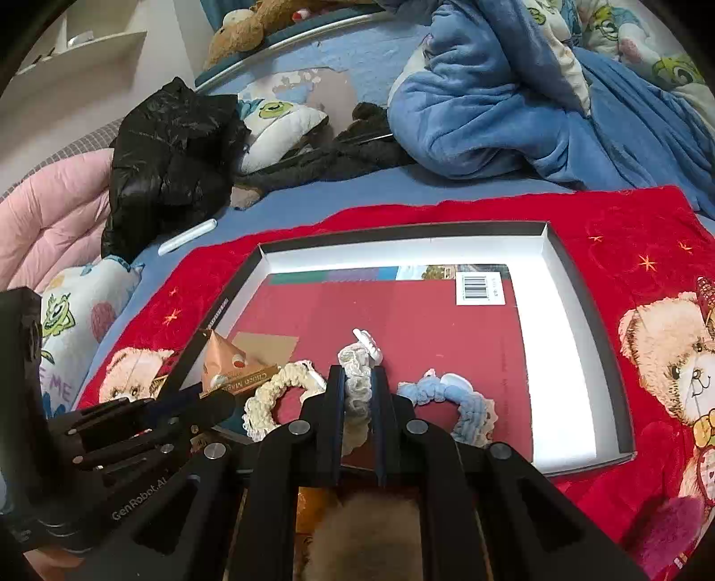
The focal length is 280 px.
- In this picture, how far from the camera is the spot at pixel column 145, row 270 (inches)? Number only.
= 19.3
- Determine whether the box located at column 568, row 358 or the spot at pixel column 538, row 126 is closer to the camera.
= box located at column 568, row 358
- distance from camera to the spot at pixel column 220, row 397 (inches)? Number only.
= 5.7
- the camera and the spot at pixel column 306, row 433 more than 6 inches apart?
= No.
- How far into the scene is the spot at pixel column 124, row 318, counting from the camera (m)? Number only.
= 0.365
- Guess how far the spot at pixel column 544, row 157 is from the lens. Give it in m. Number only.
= 0.335
